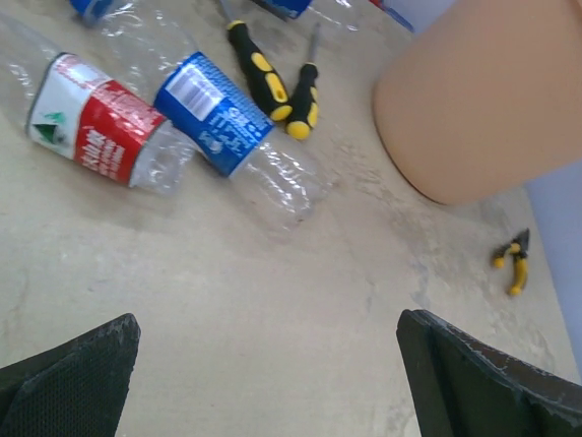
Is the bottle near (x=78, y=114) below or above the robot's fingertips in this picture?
above
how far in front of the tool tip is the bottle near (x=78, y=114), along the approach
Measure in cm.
13.7 centimetres
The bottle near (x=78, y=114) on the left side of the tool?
yep
